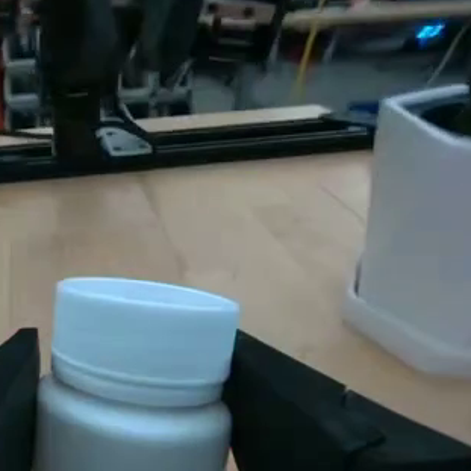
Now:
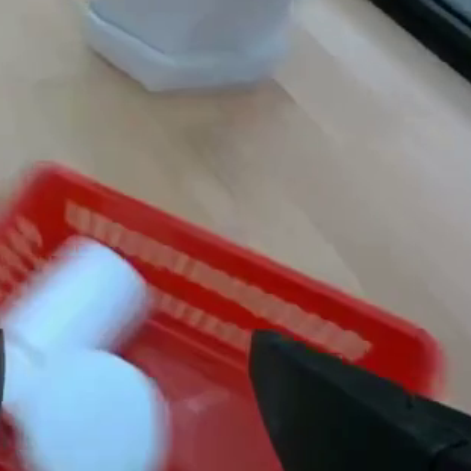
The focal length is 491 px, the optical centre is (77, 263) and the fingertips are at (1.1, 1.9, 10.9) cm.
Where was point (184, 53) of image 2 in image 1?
[458, 344]
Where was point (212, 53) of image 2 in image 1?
out of view
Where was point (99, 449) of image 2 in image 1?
out of view
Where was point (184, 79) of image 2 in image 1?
[456, 365]
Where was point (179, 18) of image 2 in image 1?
[457, 312]
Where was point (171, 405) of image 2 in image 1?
out of view
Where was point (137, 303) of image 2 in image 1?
out of view
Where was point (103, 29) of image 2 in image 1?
[362, 306]
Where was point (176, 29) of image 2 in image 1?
[452, 321]
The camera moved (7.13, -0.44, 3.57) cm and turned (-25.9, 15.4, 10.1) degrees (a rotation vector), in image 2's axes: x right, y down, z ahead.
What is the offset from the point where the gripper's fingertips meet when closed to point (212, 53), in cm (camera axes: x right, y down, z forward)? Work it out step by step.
Same point in image 1: out of view, so can't triangulate
Estimated depth ≈ 27.1 cm
Right of the camera = (x − centre x) × depth / focal length = (212 − 77) × 27.1 / 491 = 7.5 cm
Down from the camera = (y − centre y) × depth / focal length = (53 − 263) × 27.1 / 491 = -11.6 cm
Offset = (right, down, depth) − fingertips = (7.5, -11.6, 27.1) − (1.1, 1.9, 10.9) = (6.4, -13.5, 16.2) cm
Would the fingertips close on that exact spot? no
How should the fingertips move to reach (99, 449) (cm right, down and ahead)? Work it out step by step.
Same point in image 1: out of view, so can't triangulate
Estimated depth ≈ 14.0 cm
Right of the camera = (x − centre x) × depth / focal length = (99 − 77) × 14.0 / 491 = 0.6 cm
Down from the camera = (y − centre y) × depth / focal length = (449 − 263) × 14.0 / 491 = 5.3 cm
Offset = (right, down, depth) − fingertips = (0.6, 5.3, 14.0) − (1.1, 1.9, 10.9) = (-0.5, 3.4, 3.1) cm
Would the fingertips close on that exact spot? no
